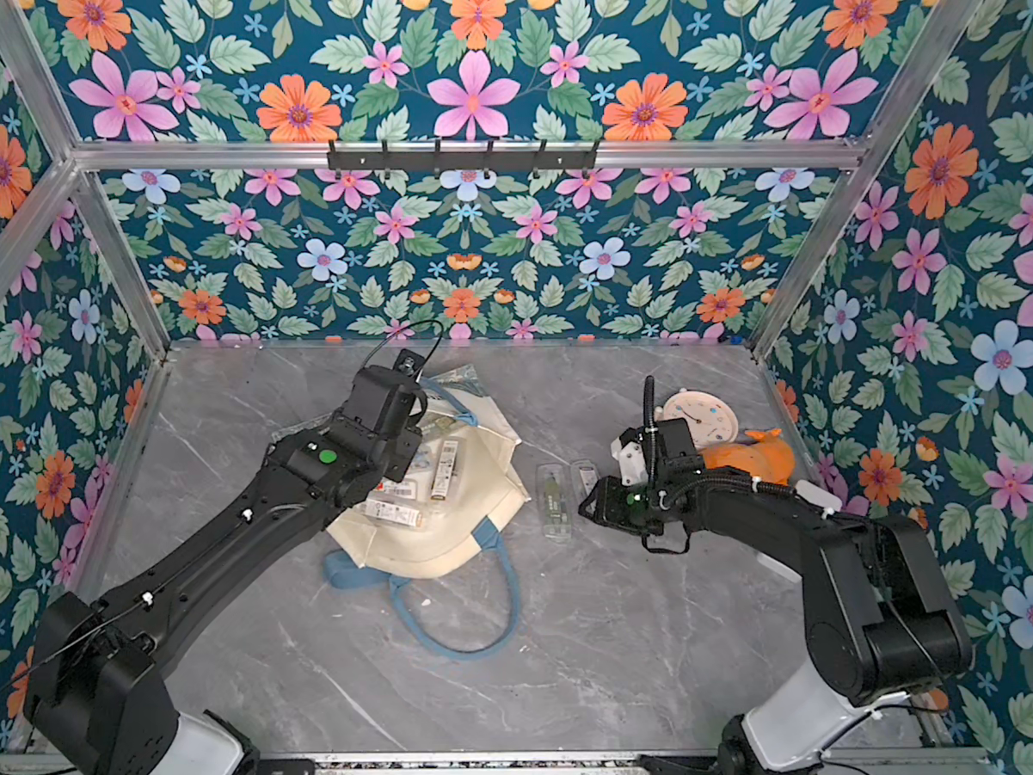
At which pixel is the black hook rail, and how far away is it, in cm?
(386, 162), 94.0 cm
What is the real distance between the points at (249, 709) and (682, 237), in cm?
99.7
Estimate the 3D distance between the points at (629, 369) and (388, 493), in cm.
53.4
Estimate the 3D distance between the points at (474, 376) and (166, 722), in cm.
69.2
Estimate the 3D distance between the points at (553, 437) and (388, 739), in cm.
54.3
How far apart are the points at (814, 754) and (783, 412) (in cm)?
72.2
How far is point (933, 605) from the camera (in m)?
0.48
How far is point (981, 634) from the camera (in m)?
0.79
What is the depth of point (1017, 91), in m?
0.73
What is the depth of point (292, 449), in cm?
57.2
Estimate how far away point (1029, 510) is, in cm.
72.3
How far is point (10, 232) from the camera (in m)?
0.82
